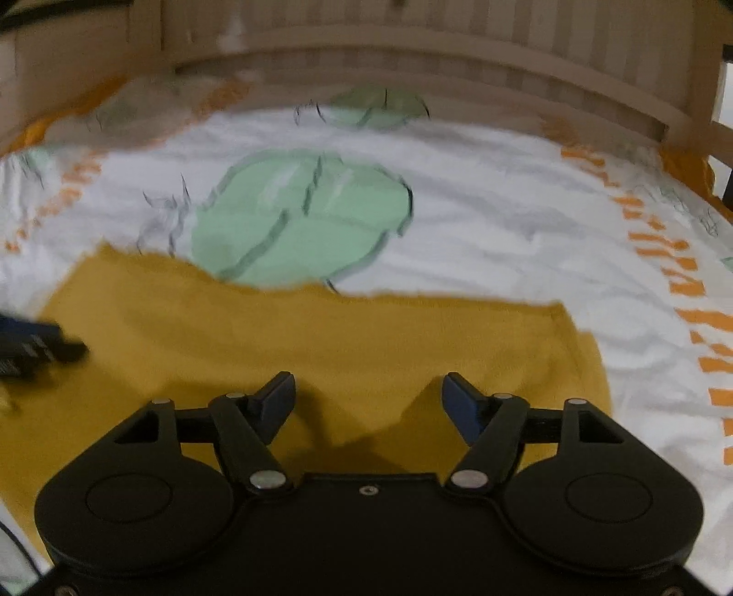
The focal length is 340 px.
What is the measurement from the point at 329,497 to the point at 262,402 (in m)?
0.057

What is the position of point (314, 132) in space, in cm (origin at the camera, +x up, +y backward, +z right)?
(28.9, -53.0, -9.7)

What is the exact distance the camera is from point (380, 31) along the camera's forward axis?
73.7cm

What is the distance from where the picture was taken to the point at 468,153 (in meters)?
0.419

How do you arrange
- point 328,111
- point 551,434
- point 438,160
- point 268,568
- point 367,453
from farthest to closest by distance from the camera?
point 328,111
point 438,160
point 367,453
point 551,434
point 268,568

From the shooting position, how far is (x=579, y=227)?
293mm

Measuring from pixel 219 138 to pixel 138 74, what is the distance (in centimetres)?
78.5

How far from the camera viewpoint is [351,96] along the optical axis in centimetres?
68.9

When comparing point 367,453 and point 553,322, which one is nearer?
point 367,453

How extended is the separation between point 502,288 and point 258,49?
1072 mm

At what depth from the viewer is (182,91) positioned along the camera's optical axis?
703mm

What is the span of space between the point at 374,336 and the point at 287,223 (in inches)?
5.93

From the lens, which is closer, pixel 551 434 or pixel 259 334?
pixel 551 434

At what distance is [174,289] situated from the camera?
224mm

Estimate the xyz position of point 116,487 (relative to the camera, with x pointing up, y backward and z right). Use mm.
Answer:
(-35, -43, -47)

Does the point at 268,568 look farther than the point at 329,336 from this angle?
No

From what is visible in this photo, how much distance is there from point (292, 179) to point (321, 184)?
37 millimetres

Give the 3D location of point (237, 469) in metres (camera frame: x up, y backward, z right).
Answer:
(-0.033, -0.058, -0.026)

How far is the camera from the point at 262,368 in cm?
17.4

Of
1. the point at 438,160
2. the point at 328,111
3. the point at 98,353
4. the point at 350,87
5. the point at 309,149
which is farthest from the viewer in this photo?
the point at 350,87

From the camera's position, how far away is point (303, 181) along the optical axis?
1.102 feet

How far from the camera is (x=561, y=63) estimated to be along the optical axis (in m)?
0.661
